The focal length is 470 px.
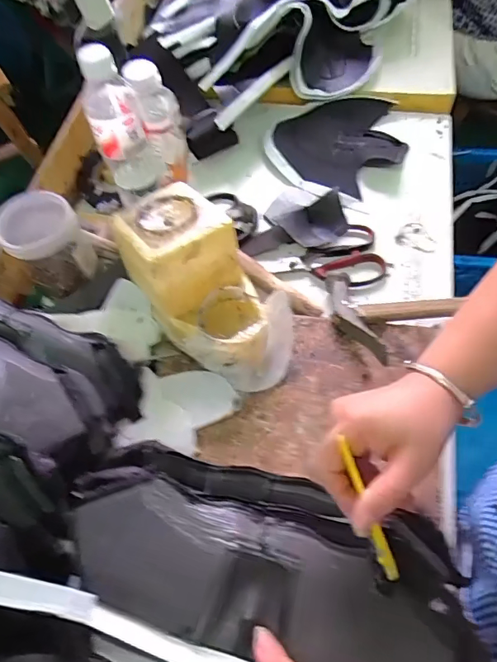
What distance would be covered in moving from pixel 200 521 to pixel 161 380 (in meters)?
0.18

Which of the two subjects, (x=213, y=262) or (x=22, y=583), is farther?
(x=213, y=262)

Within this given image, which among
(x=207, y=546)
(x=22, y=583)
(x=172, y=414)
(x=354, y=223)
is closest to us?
(x=22, y=583)

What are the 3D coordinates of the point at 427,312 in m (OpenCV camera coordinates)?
(0.202, -0.021, 0.532)

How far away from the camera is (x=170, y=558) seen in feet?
1.18

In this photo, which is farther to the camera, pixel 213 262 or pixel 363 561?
pixel 213 262

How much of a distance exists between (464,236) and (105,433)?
37.19 inches

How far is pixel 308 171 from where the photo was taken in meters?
0.68

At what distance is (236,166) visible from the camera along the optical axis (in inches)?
27.36

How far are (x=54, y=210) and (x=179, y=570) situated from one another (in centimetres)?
41.0

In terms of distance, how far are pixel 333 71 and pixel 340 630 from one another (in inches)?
29.87

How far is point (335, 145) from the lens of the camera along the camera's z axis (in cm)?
71.7

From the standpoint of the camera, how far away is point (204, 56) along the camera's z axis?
2.349ft

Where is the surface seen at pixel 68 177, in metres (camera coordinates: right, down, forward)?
(-0.252, -0.214, 0.656)

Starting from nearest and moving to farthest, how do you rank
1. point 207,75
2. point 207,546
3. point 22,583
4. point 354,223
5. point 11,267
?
point 22,583
point 207,546
point 11,267
point 354,223
point 207,75

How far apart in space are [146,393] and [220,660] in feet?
0.84

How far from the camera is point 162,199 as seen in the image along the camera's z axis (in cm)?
51.0

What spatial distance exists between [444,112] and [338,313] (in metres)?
0.45

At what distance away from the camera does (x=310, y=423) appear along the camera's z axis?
0.48m

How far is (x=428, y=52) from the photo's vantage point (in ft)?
3.05

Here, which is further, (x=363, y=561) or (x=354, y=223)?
(x=354, y=223)

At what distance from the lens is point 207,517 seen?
0.37 m

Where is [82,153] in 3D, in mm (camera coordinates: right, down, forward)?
(-237, -252, 668)
